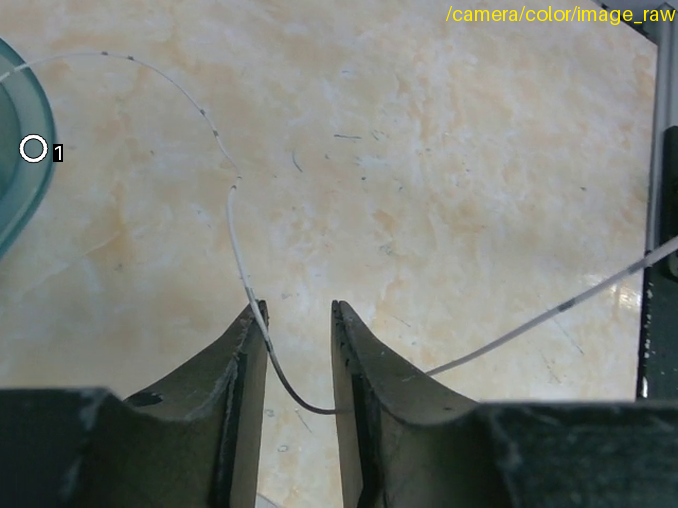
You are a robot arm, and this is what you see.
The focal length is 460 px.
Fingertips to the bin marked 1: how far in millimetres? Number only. 162
